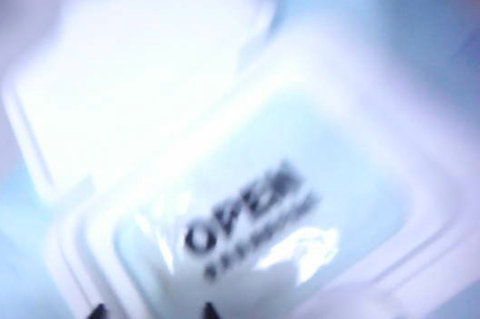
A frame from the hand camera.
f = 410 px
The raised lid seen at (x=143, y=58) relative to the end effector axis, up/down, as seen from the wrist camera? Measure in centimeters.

2.9 centimetres up.

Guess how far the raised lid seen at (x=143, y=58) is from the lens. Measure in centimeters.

Roughly 14.8 centimetres from the viewpoint.

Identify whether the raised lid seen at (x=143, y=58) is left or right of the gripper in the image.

I'd say left.

